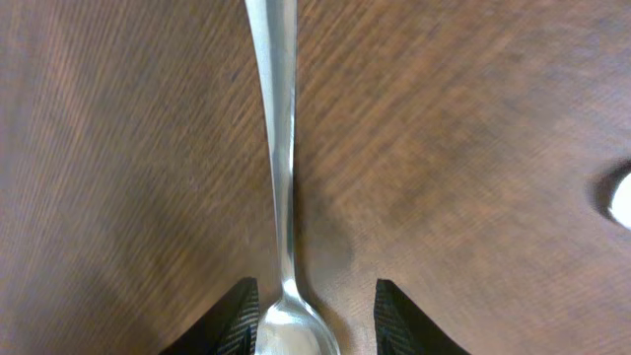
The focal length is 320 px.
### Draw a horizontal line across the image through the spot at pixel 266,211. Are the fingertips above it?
No.

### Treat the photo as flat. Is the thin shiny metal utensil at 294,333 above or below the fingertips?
In the photo, the thin shiny metal utensil at 294,333 is below the fingertips.

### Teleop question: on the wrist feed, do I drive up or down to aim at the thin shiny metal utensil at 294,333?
Shift down, then it points at the thin shiny metal utensil at 294,333.

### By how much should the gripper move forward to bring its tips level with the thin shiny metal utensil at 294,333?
The thin shiny metal utensil at 294,333 is 0.9 inches ahead.

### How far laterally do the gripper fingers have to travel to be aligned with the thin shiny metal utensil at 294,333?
Estimate: 0.3 inches left.

